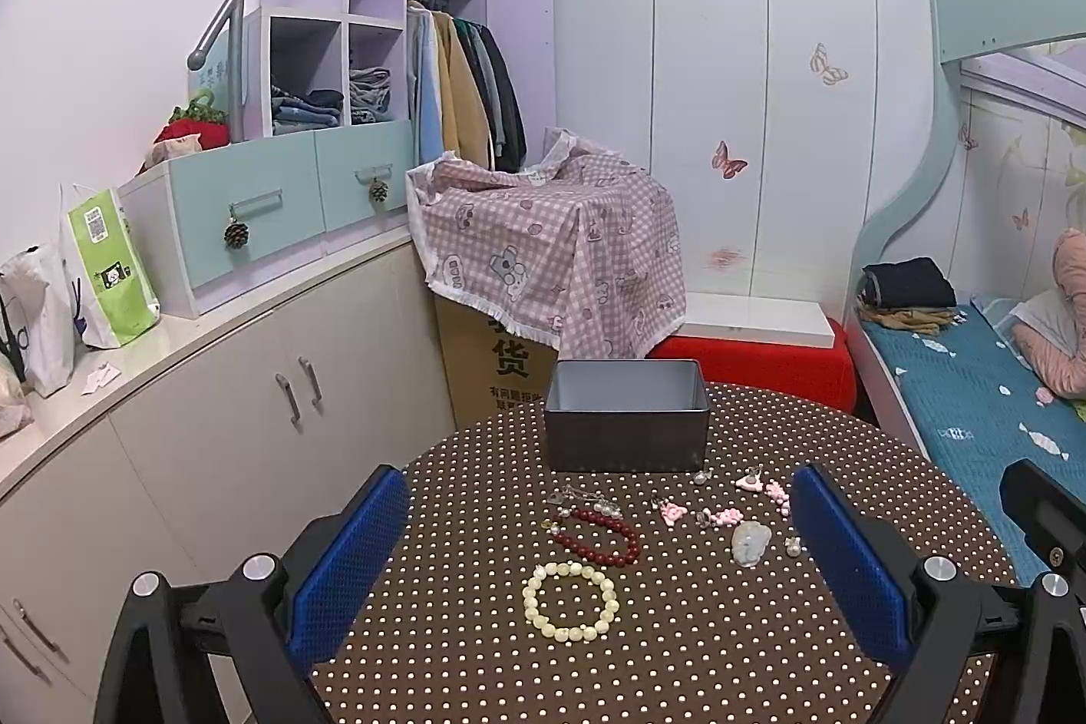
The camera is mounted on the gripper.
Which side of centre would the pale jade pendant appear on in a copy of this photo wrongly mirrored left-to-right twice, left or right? Right
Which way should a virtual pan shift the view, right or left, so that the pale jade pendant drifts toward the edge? Left
